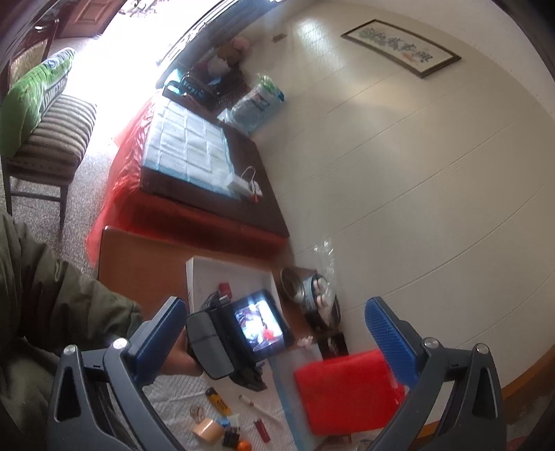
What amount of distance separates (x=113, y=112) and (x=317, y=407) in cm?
238.3

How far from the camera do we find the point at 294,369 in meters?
0.591

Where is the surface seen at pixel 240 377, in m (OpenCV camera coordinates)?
(-0.042, 0.170, 0.208)

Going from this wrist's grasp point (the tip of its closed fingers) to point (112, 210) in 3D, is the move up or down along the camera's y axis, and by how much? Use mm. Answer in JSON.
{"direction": "up", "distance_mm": 115}

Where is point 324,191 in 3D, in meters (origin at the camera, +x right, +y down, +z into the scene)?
(0.277, -0.235, 1.174)

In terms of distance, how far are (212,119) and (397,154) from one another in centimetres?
110.7

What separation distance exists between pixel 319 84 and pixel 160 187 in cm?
146.0

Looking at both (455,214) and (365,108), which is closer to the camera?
(455,214)

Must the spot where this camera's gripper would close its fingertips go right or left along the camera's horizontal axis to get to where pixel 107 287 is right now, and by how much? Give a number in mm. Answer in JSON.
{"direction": "left", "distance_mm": 320}

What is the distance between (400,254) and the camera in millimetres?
862

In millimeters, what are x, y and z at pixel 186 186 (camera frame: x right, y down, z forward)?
(-325, -169, 719)

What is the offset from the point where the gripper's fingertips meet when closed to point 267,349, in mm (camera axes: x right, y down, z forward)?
(-11, 104, 101)

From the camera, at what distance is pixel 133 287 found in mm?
351

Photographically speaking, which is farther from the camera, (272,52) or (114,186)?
(272,52)

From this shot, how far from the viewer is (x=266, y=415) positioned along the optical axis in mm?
406

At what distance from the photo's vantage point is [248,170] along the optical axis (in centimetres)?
117.5

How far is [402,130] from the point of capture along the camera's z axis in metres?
0.942

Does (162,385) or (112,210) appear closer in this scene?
(162,385)

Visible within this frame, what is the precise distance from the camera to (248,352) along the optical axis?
22.3 centimetres

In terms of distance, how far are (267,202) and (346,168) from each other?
1.607ft

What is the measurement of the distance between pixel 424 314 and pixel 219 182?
109.5 cm

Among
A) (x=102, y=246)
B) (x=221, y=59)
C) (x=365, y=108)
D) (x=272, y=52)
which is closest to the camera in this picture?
(x=102, y=246)

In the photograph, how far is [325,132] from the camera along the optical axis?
1250 millimetres

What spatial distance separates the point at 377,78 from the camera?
3.531 feet

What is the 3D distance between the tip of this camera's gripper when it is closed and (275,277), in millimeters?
658

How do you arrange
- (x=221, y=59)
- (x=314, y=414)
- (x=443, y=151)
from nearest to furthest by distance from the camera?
(x=314, y=414) → (x=443, y=151) → (x=221, y=59)

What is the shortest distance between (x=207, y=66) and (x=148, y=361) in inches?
124.62
